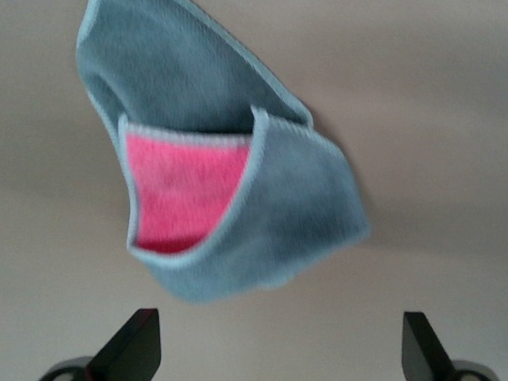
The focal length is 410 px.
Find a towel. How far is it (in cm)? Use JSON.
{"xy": [243, 195], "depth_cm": 19.3}
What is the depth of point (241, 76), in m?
0.211
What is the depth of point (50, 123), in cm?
24.4
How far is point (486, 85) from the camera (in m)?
0.222
